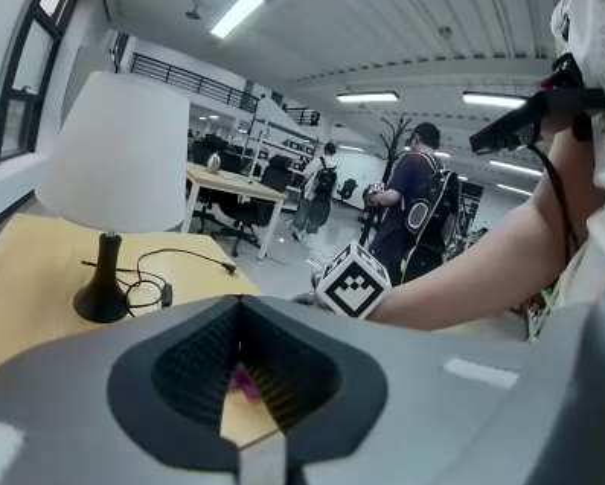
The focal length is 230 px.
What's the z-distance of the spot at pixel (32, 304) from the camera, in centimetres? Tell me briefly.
The spot at pixel (32, 304) sits 21.1 centimetres from the camera.
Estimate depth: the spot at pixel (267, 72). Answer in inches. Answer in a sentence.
From where the picture was taken, the spot at pixel (267, 72) is about 149.3 inches away.
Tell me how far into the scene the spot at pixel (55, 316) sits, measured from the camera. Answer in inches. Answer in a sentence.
Along the camera's viewing axis, the spot at pixel (55, 316) is 9.0 inches out.
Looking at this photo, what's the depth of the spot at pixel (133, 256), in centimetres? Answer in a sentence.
The camera sees the spot at pixel (133, 256) at a depth of 46.2 centimetres.
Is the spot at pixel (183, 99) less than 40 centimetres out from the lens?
Yes.
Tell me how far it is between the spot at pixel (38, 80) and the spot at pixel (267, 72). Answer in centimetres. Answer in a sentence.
The distance separating the spot at pixel (38, 80) and the spot at pixel (267, 72) is roughly 398.8 centimetres.
